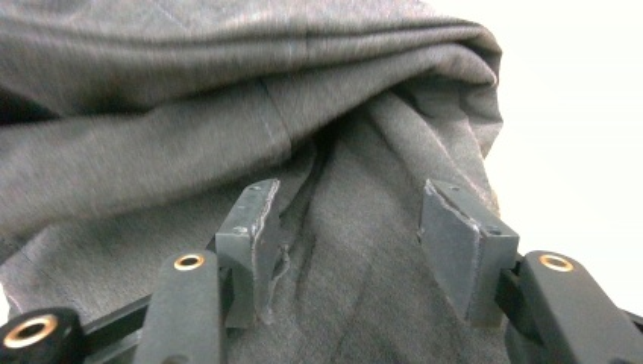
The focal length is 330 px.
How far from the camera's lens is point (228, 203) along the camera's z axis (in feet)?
0.547

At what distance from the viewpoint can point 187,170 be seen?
0.145m

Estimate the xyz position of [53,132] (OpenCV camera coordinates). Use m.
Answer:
(-0.123, -0.022, 0.150)

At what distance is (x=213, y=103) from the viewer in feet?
0.499

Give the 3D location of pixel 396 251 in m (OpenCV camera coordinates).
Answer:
(0.032, 0.029, 0.139)

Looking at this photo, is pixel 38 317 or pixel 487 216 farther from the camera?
pixel 487 216

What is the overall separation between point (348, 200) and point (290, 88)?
0.198ft

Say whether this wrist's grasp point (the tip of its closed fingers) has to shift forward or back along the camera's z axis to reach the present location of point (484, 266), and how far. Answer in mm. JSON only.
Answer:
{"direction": "back", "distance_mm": 35}

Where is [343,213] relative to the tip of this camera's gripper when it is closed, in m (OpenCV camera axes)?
(0.002, 0.009, 0.048)

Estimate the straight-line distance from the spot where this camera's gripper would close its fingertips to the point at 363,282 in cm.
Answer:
3.8

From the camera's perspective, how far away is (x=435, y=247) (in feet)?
0.347

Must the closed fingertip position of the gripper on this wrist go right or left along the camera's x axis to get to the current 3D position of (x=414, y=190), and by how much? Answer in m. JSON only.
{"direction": "right", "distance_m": 0.035}

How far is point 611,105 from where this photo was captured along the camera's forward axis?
0.161 meters

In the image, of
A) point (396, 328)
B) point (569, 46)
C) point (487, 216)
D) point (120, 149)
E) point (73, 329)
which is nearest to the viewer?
point (73, 329)

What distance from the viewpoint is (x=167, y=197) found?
0.153 meters

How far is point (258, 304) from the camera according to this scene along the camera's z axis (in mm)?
84

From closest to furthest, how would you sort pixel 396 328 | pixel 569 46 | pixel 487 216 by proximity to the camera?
1. pixel 487 216
2. pixel 396 328
3. pixel 569 46

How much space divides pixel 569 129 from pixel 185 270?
178mm

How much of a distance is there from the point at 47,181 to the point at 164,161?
0.158 ft

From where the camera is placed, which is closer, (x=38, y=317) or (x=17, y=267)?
(x=38, y=317)

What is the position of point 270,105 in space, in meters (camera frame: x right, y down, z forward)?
(-0.023, -0.035, 0.150)

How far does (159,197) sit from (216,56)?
0.070 m

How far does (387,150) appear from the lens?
169 millimetres

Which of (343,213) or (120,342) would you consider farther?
(343,213)

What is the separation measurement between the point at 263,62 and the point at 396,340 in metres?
0.114

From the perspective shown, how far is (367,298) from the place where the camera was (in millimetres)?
125

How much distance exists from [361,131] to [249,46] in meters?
0.076
